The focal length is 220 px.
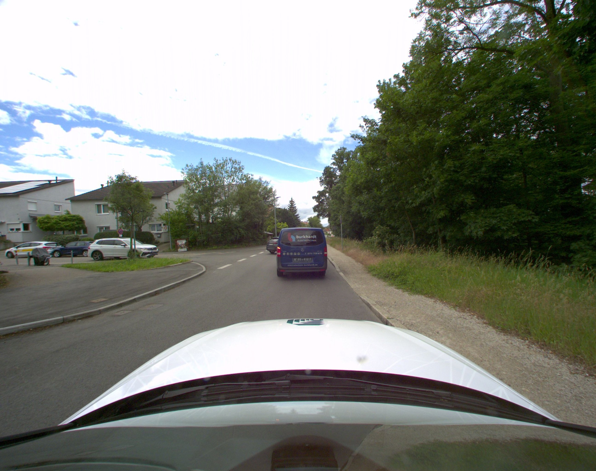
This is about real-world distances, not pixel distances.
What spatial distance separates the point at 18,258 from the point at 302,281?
2089cm

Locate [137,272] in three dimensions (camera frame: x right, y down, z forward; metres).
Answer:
(-7.10, 1.62, 9.60)

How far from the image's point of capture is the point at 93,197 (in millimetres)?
27741

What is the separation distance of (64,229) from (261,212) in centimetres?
2152

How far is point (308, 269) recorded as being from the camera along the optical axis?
7.67 meters

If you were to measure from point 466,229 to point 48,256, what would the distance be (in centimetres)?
2357

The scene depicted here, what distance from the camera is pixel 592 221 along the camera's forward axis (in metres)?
7.73

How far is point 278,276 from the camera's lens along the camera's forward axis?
847 cm

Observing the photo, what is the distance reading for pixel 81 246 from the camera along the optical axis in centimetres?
2001

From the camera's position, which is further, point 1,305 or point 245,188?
point 245,188

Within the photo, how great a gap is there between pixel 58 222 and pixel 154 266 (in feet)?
76.1

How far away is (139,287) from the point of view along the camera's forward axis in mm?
6382

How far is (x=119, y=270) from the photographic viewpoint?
10319 mm

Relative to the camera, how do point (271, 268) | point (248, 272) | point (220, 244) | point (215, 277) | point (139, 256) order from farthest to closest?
point (220, 244)
point (139, 256)
point (271, 268)
point (248, 272)
point (215, 277)

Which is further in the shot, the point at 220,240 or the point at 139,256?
the point at 220,240

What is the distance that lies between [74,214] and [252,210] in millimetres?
21661

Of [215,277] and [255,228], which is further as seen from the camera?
[255,228]

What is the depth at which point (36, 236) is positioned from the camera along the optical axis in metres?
28.9

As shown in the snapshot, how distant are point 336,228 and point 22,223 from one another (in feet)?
142

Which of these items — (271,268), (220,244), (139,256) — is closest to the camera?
(271,268)

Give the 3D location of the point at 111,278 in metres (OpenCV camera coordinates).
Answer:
(-6.82, 1.57, 7.98)

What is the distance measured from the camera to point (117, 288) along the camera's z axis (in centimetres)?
642

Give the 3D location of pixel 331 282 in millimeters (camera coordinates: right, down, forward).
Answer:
(972, 1575, 7320)
